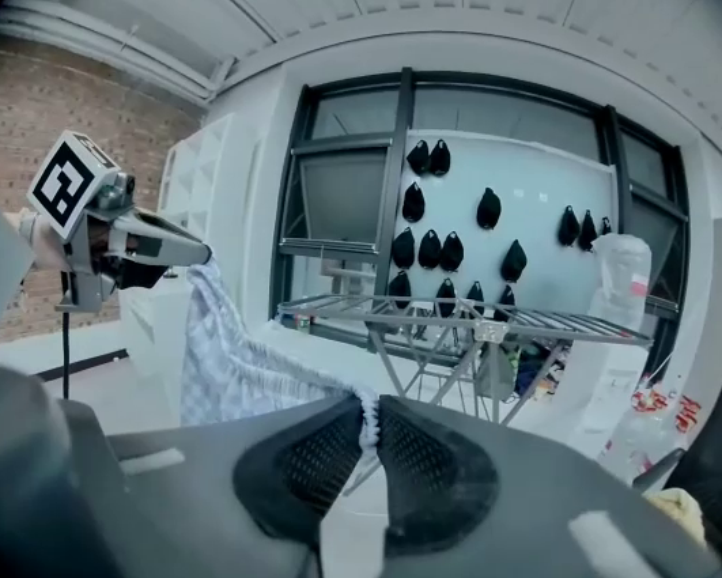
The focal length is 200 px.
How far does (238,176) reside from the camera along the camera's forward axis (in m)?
1.177

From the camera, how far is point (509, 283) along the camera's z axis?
1148mm

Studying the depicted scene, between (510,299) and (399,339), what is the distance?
828 mm

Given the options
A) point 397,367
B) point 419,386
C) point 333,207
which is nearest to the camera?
point 419,386

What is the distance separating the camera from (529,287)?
1104 millimetres

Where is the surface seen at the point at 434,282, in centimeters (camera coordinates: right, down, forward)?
(48.9, -4.7, 131.9)

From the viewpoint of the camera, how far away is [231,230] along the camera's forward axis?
123.5 centimetres

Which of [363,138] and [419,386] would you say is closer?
[419,386]

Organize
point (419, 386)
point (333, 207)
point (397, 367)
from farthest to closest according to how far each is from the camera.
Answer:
point (333, 207)
point (397, 367)
point (419, 386)

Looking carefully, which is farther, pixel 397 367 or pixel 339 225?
pixel 339 225

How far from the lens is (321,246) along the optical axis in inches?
58.50

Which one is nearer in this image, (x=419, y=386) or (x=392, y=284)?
(x=419, y=386)

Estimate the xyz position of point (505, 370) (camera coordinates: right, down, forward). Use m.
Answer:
(0.798, 0.456, 0.948)

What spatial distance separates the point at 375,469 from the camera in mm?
621

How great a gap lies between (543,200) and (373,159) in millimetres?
1238

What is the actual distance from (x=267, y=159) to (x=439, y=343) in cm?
168.7

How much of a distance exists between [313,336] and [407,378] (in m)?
0.787

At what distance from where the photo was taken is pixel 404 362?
1.318 meters

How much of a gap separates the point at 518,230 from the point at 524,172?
0.418 meters

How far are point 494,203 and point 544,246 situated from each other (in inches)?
18.03

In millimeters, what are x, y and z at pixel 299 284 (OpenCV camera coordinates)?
(-552, -38, 1826)

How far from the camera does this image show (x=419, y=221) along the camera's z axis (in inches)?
51.93

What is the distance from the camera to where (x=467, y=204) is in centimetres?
120.2
